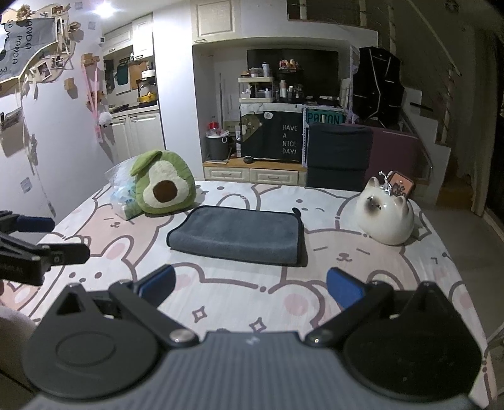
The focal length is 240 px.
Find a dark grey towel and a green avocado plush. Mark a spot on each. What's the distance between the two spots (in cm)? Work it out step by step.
Dark grey towel: at (258, 237), depth: about 53.7 cm
Green avocado plush: at (165, 181), depth: about 62.1 cm
Gap in the image plane: about 29.3 cm
Depth gap = 62.1 - 53.7 = 8.4 cm
Total distance = sqrt(gap in the image plane^2 + depth gap^2) = sqrt(29.3^2 + 8.4^2) = 30.5 cm
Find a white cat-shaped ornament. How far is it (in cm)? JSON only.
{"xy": [386, 217], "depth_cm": 47.6}
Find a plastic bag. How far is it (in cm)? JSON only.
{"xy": [123, 191], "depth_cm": 61.8}
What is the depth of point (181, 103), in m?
2.10
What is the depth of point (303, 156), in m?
2.22
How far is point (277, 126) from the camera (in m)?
2.15
